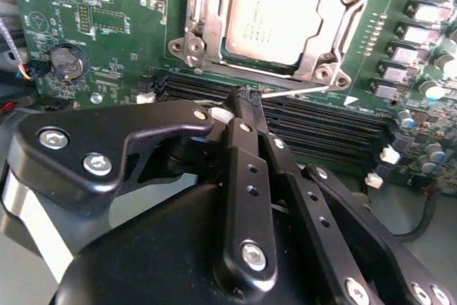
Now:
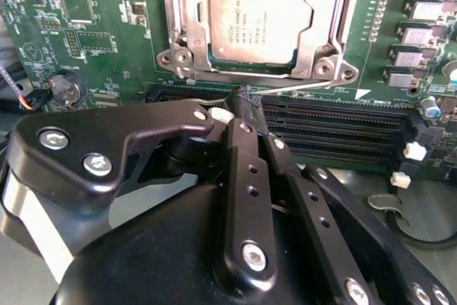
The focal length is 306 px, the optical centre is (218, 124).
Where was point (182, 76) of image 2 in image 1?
[191, 65]
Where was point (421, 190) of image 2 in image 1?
[386, 192]
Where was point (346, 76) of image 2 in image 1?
[339, 83]
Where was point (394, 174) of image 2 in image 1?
[369, 175]
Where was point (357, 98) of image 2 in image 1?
[345, 104]
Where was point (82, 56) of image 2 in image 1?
[91, 33]
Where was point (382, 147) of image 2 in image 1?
[360, 151]
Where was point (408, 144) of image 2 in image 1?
[384, 149]
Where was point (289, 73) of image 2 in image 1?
[291, 74]
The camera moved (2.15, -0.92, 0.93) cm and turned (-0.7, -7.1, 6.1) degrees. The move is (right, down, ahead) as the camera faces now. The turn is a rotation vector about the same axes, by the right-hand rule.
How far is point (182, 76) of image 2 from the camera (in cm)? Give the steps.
Same point in image 1: (191, 65)
Lens distortion: small
Corrected for the turn = (191, 65) rotated by (0.7, 7.1, -6.1) degrees = (223, 63)
Parallax in x = 223 − 182 = 41 px
Pixels from centre = 223 − 218 = 5 px
Depth = (focal length × move right − pixels from centre × move ahead) ÷ parallax = (306 × 2.15 − 5 × 0.93) ÷ 41 = (657.9 − 4.65) ÷ 41 = 653.25 ÷ 41 = 15.9 cm
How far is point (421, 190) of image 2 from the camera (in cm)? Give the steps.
Same point in image 1: (386, 192)
Lens distortion: small
Corrected for the turn = (386, 192) rotated by (0.7, 7.1, -6.1) degrees = (446, 172)
Parallax in x = 446 − 421 = 25 px
Pixels from centre = 446 − 218 = 228 px
Depth = (focal length × move right − pixels from centre × move ahead) ÷ parallax = (306 × 2.15 − 228 × 0.93) ÷ 25 = (657.9 − 212.04) ÷ 25 = 445.86 ÷ 25 = 17.8 cm
